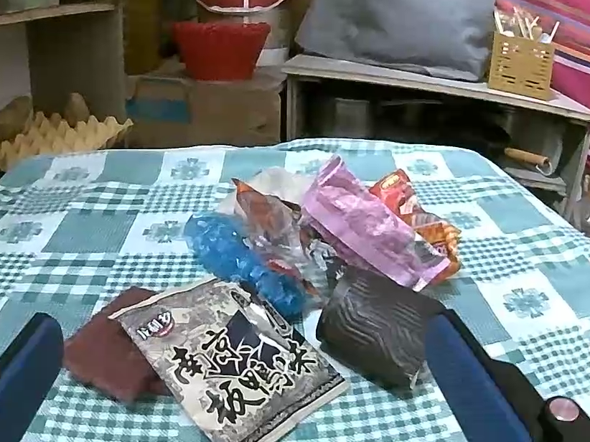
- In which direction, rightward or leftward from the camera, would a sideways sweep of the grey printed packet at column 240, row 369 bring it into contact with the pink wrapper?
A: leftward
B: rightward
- B: rightward
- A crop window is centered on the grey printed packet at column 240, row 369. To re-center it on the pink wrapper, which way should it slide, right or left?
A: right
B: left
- A: right
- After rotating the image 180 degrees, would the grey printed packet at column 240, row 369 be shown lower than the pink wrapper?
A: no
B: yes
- A: no
